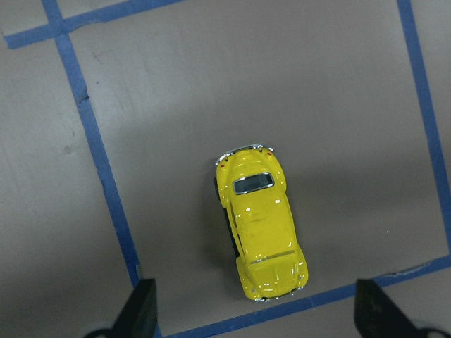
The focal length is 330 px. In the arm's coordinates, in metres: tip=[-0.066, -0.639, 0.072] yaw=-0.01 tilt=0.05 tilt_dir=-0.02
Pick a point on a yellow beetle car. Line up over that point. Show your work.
Yellow beetle car: pixel (249, 181)
Spot straight below the gripper: (243, 252)
Offset right in the picture ≈ 0.005 m
Offset up in the picture ≈ 0.045 m
Picture right, in the arm's axes = (cos(yaw), sin(yaw)) = (cos(-0.01), sin(-0.01)) = (1.000, -0.010)
Picture up, in the arm's axes = (-sin(yaw), cos(yaw)) = (0.010, 1.000)
Move = offset right · picture right + offset up · picture up = 0.005 · (1.000, -0.010) + 0.045 · (0.010, 1.000) = (0.005, 0.045) m
New position = tip + move = (-0.066, -0.639) + (0.005, 0.045) = (-0.061, -0.594) m
Length of the move = √(0.005² + 0.045²) = 0.045 m
Already lined up (within 0.02 m)? 0.045 ≥ 0.02, so no
